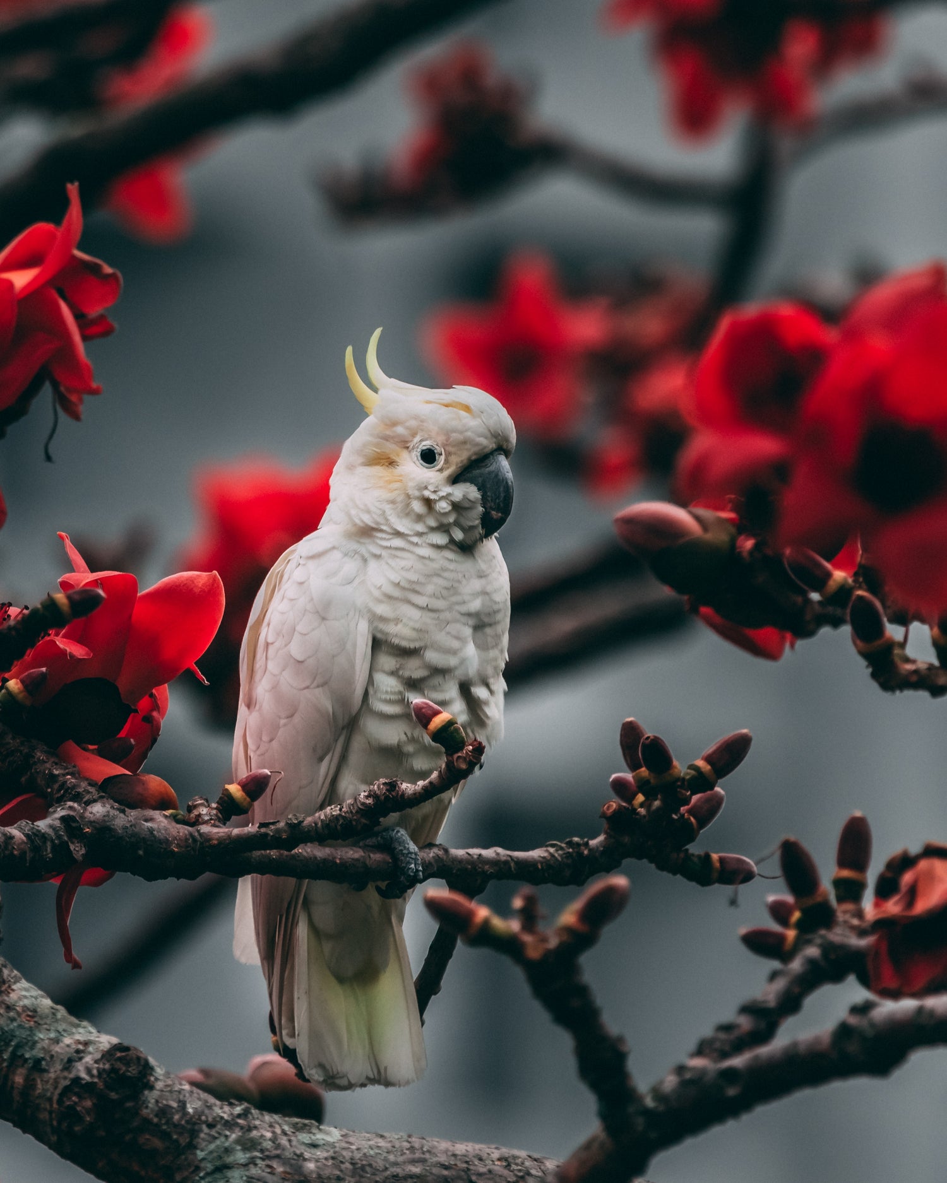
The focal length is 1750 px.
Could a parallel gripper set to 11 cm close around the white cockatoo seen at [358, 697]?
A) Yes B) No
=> B) No
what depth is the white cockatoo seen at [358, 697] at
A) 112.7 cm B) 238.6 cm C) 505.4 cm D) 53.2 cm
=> A) 112.7 cm
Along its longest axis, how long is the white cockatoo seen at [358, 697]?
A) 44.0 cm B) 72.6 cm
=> A) 44.0 cm
